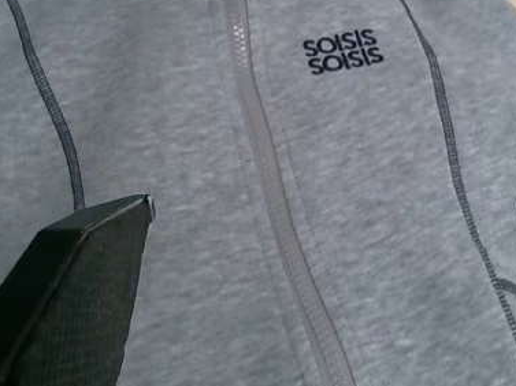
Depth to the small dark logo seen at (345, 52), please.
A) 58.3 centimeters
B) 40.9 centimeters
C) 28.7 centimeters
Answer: C
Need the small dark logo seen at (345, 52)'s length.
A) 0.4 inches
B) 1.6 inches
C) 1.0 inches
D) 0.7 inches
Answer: B
